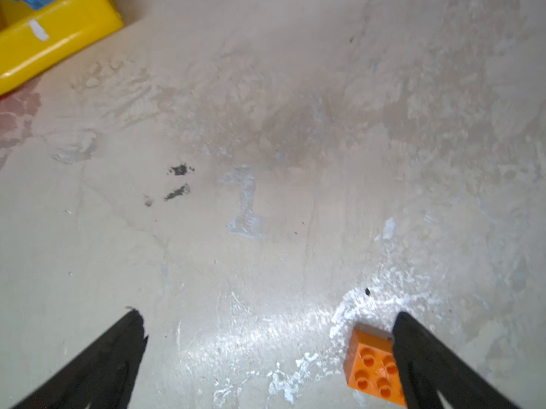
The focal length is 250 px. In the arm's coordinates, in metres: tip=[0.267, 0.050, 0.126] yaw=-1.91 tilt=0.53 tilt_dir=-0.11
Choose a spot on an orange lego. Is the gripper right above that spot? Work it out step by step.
Orange lego: at (371, 367)
Where the gripper would land: (288, 263)
Gap right in the picture ~ 0.060 m
Gap up in the picture ~ -0.063 m
Picture right, in the arm's axes = (cos(yaw), sin(yaw)) = (cos(-1.91), sin(-1.91)) = (-0.333, -0.943)
Picture up, in the arm's axes = (-sin(yaw), cos(yaw)) = (0.943, -0.333)
Move = gap right * picture right + gap up * picture up = 0.060 * (-0.333, -0.943) + (-0.063) * (0.943, -0.333) = (-0.079, -0.036) m
Target = tip + move = (0.267, 0.050) + (-0.079, -0.036) = (0.188, 0.014) m
Length of the move = sqrt((-0.079)**2 + (-0.036)**2) = 0.087 m
Lined up (within 0.02 m)? 0.087 >= 0.02, so no
